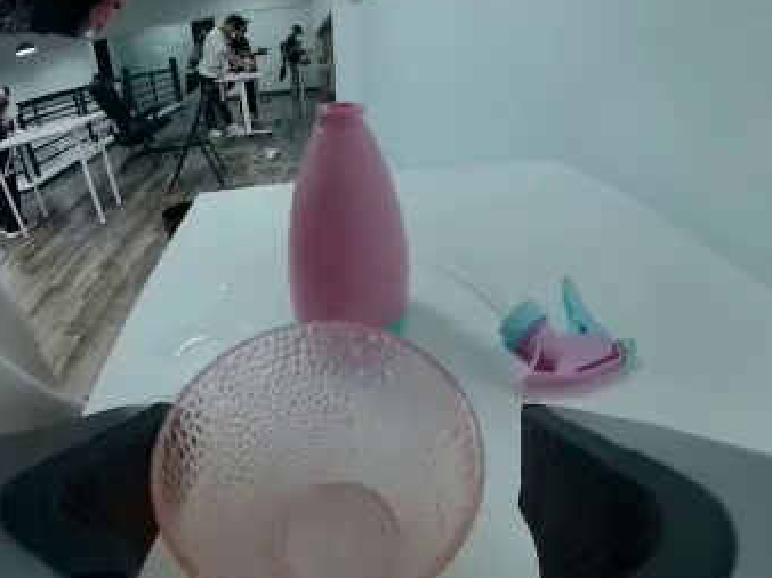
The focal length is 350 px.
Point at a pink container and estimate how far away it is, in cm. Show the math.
Position in the image: (348, 231)
Edge pixels: (291, 215), (400, 215)
Size in pixels = 400 - 291 = 109 px
Actual size ~ 6.7 cm
Depth = focal length * actual size / size in pixels = 350 * 6.7 / 109 = 21.5 cm
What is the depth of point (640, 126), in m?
0.40
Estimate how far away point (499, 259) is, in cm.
30.2
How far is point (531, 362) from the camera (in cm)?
19.1
